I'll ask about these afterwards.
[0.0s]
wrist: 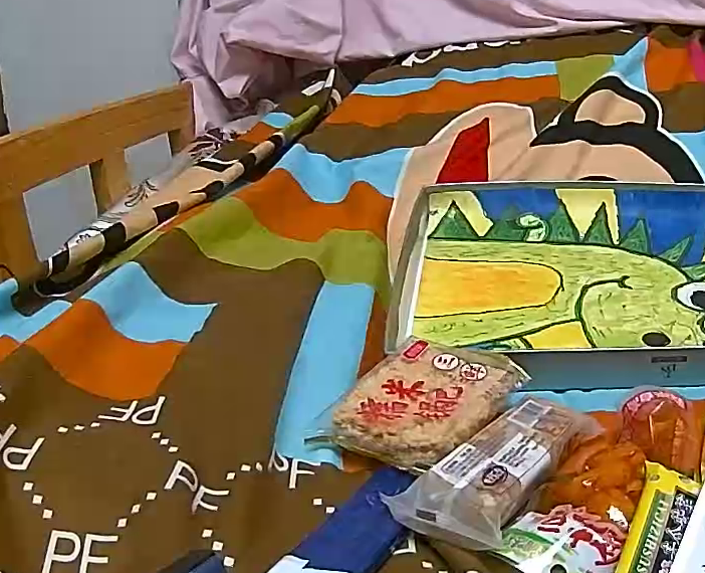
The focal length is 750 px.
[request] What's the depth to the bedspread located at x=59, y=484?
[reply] 12.6 inches
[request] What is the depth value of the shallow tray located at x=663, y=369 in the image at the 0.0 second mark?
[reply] 17.5 inches
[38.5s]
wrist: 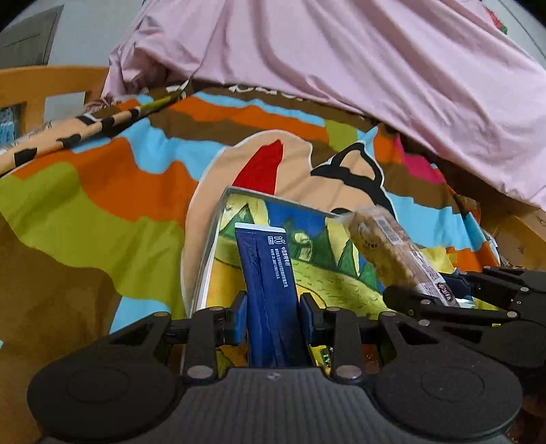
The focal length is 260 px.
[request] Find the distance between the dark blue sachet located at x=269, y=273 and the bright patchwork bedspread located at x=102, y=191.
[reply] 6.8 inches
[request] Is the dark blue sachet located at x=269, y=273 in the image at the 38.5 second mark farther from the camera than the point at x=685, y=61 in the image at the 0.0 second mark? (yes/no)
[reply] no
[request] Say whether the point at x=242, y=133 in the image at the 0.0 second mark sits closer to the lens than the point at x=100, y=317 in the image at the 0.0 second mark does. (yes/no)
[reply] no
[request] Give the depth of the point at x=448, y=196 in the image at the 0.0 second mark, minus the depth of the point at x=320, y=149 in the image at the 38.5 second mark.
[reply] 12.8 inches
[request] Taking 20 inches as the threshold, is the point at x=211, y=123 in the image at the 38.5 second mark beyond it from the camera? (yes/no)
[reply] no
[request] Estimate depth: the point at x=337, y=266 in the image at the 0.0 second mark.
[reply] 23.4 inches
